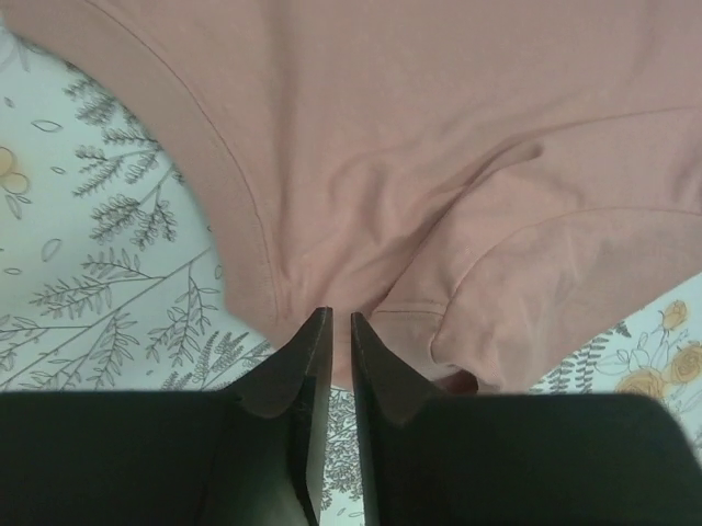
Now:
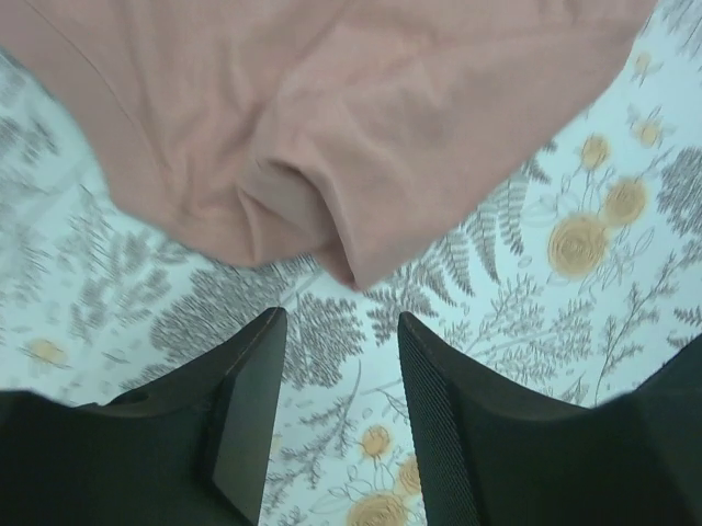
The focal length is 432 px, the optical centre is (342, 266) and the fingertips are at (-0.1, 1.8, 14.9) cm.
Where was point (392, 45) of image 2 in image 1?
[543, 199]
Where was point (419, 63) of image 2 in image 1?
[569, 233]
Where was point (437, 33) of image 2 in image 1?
[583, 197]
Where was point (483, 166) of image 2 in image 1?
[584, 322]
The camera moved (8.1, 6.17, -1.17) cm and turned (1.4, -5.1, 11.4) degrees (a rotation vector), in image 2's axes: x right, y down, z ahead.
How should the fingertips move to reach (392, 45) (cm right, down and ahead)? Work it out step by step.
Same point in image 1: (543, 199)
Lens distortion: small
With the camera's turn undone = (543, 199) rotated by (-1.4, 5.1, -11.4) degrees = (573, 163)
Disparity in x = 573 − 392 = 181 px
Pixels from centre = 573 − 342 = 231 px
Depth = (focal length × move right − pixels from centre × move ahead) ÷ disparity = (432 × 8.1 − 231 × (-1.17)) ÷ 181 = (3499.2 − (-270.27)) ÷ 181 = 3769.47 ÷ 181 = 20.8 cm
Right of the camera ≈ 2.4 cm
Down from the camera ≈ -10.8 cm
Offset = (right, down, depth) − fingertips = (2.4, -10.8, 20.8) − (-0.1, 1.8, 14.9) = (2.5, -12.6, 5.9) cm
Would the fingertips close on that exact spot? no
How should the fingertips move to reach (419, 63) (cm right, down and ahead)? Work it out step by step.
Same point in image 1: (569, 233)
Lens distortion: small
With the camera's turn undone = (569, 233) rotated by (-1.4, 5.1, -11.4) degrees = (609, 192)
Disparity in x = 609 − 419 = 190 px
Pixels from centre = 609 − 342 = 267 px
Depth = (focal length × move right − pixels from centre × move ahead) ÷ disparity = (432 × 8.1 − 267 × (-1.17)) ÷ 190 = (3499.2 − (-312.39)) ÷ 190 = 3811.59 ÷ 190 = 20.1 cm
Right of the camera ≈ 3.6 cm
Down from the camera ≈ -9.6 cm
Offset = (right, down, depth) − fingertips = (3.6, -9.6, 20.1) − (-0.1, 1.8, 14.9) = (3.7, -11.4, 5.2) cm
Would the fingertips close on that exact spot? no
